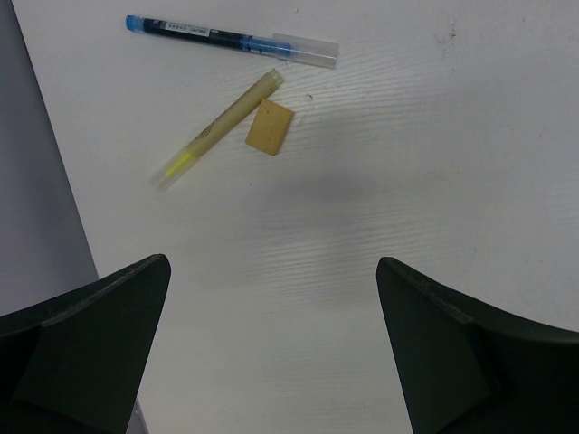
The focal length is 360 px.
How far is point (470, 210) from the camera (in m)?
0.24
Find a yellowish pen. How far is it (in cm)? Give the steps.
Pixel: (216, 130)
Edge pixels: (156, 185), (279, 74)
Apparent span = √((279 − 156)² + (185 − 74)²) = 166 px
True span ≈ 12.0 cm
Depth = focal length × true span ÷ apparent span = 360 × 12.0 ÷ 166 = 26.0 cm
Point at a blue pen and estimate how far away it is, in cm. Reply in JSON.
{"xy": [231, 39], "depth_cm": 22.7}
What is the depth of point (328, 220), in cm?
25.7
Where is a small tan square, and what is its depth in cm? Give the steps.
Pixel: (269, 127)
Edge pixels: (259, 150), (279, 104)
Apparent span = √((279 − 259)² + (150 − 104)²) = 50 px
True span ≈ 3.2 cm
Depth = focal length × true span ÷ apparent span = 360 × 3.2 ÷ 50 = 23.0 cm
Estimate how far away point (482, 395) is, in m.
0.07
